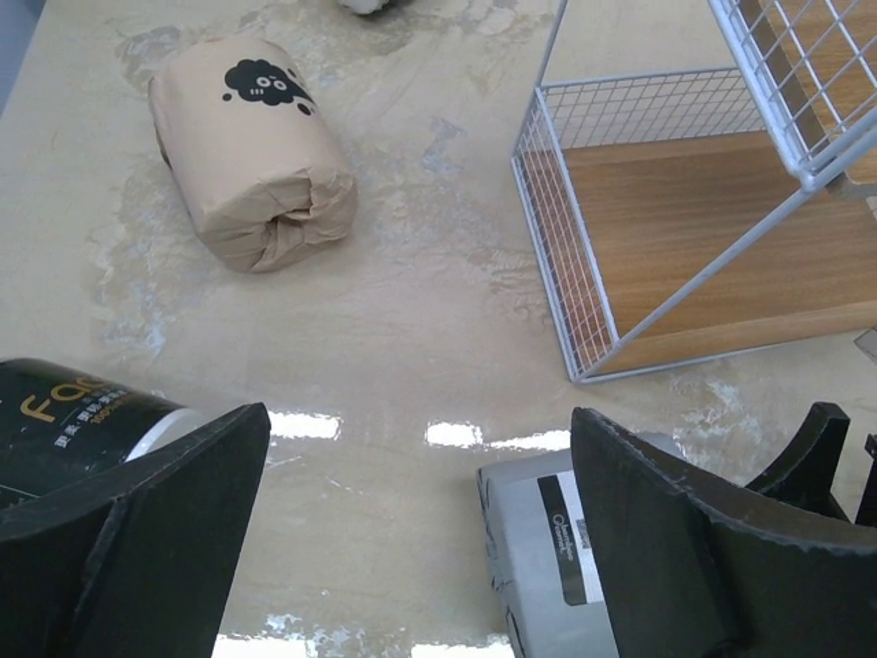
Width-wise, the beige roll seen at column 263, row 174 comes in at 9.8 cm.
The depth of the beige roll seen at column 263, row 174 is 30.7 cm.
